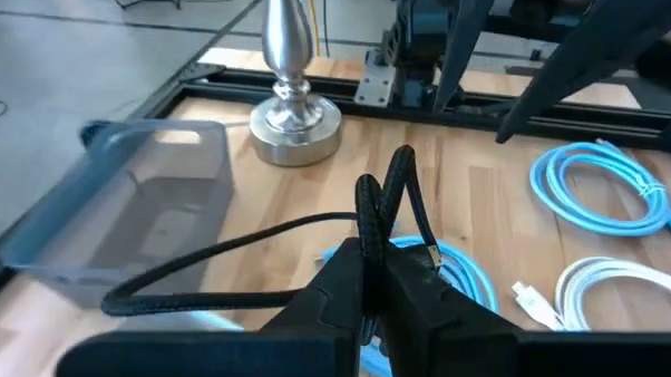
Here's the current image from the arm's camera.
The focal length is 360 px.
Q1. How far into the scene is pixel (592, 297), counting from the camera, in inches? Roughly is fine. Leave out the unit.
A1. 13

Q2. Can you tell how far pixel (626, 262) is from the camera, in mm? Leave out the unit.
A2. 342

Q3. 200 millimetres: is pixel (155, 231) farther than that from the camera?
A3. yep

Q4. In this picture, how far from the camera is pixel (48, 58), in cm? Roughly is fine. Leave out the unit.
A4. 254

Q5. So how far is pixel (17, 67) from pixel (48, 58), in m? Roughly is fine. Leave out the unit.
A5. 0.19

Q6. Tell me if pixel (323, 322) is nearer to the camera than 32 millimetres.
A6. nope

